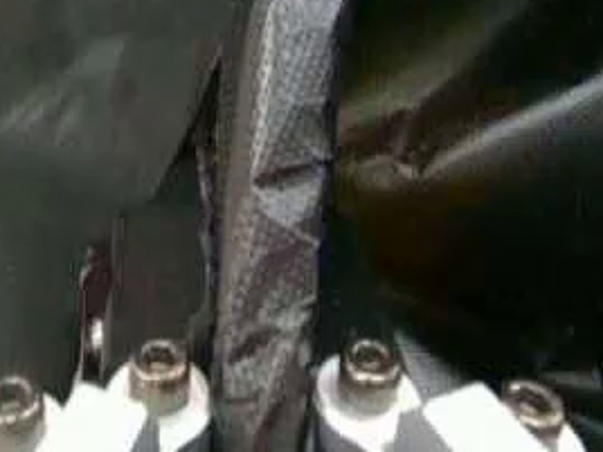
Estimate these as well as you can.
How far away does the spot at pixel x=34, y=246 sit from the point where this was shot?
I'd estimate 25.9 centimeters.
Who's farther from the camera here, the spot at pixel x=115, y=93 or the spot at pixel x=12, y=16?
The spot at pixel x=115, y=93 is further away.
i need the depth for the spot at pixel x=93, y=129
27.6 centimeters or so.
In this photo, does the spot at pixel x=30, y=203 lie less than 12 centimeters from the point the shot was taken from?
no
